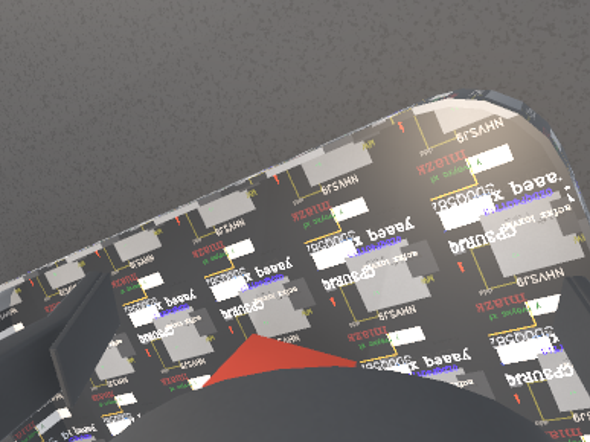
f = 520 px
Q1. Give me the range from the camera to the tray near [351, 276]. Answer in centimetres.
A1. That's 21.4 cm.

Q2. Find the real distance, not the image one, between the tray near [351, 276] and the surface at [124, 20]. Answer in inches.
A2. My estimate is 5.7 in.

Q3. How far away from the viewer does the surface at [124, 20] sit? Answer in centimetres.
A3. Around 22.4 cm.

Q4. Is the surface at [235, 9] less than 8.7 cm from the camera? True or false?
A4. false

